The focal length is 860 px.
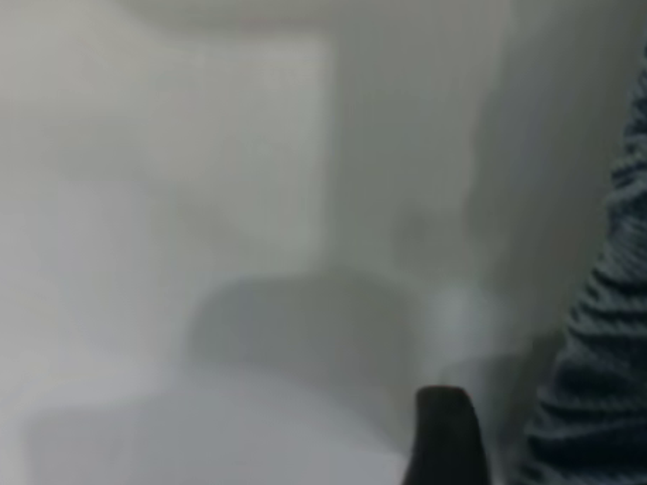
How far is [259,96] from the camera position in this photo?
0.374 ft

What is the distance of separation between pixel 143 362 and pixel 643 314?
68 millimetres

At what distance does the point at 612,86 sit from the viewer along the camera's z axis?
0.380 feet

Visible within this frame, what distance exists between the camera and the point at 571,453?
11.2cm

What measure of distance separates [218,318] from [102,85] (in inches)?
1.38

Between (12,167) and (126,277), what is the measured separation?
0.068 feet

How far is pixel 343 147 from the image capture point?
0.117m

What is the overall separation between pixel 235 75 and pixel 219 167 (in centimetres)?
1.2

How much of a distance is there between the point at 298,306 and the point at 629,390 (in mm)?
45

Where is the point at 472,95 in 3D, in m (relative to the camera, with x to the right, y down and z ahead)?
(0.020, -0.020, 0.115)

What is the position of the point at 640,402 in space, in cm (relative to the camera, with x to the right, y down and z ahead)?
(4.0, 2.0, 10.9)

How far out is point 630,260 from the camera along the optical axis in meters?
0.104

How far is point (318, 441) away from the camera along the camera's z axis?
5.06 inches

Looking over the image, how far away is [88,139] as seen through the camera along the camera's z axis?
0.115 m

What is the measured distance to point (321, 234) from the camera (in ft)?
0.393

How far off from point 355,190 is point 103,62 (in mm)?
36

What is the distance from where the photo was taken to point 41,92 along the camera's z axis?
0.113 m

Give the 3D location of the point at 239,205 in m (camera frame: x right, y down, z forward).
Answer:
(-0.011, -0.005, 0.118)
